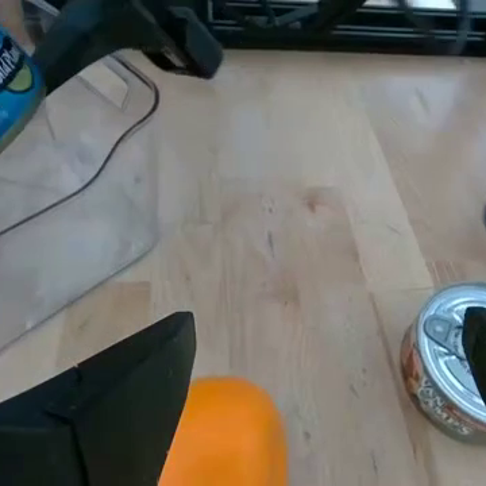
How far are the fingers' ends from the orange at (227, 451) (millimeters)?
78 millimeters
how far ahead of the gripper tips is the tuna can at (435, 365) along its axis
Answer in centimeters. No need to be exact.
9 centimeters
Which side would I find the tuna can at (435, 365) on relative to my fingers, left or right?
Right
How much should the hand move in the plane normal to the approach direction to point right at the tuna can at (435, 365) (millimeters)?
66 millimeters right and 78 millimeters down
